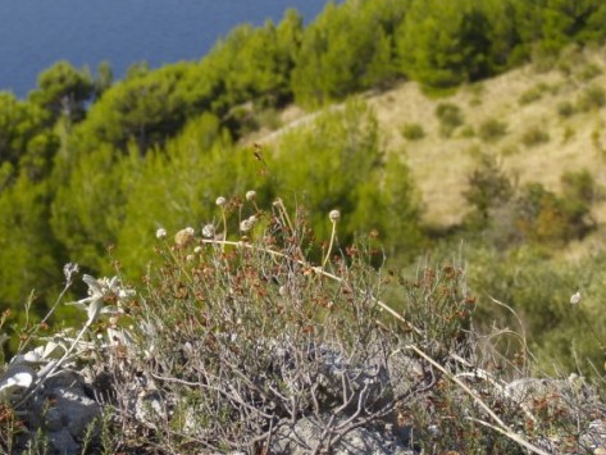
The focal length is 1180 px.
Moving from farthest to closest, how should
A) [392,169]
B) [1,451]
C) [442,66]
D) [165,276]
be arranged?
1. [442,66]
2. [392,169]
3. [165,276]
4. [1,451]

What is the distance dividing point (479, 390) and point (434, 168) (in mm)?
22597

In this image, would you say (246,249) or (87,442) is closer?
(87,442)

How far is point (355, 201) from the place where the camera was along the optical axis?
1663cm

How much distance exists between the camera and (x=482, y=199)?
2246cm

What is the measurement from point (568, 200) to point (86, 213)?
883 centimetres

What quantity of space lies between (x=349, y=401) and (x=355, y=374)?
13 centimetres

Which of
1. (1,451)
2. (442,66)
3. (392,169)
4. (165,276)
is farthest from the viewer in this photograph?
(442,66)

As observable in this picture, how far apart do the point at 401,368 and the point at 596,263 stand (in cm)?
1086

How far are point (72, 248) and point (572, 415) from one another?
585 inches

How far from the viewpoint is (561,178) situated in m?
22.8

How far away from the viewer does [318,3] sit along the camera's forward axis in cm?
4615

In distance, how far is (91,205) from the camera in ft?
57.5

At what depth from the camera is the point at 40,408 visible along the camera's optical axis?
303 centimetres

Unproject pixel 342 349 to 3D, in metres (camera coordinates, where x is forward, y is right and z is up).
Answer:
(3.18, 0.11, -0.33)

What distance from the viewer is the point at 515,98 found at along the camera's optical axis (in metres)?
28.8

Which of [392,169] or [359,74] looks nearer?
[392,169]

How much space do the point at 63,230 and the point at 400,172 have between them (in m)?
5.92

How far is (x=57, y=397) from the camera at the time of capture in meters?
3.10

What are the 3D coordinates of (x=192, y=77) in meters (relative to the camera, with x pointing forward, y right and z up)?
(30.98, -2.89, 3.91)

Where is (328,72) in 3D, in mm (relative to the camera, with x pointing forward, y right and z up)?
(30755, 636, 3968)

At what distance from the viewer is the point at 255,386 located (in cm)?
295

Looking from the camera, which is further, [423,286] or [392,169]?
[392,169]
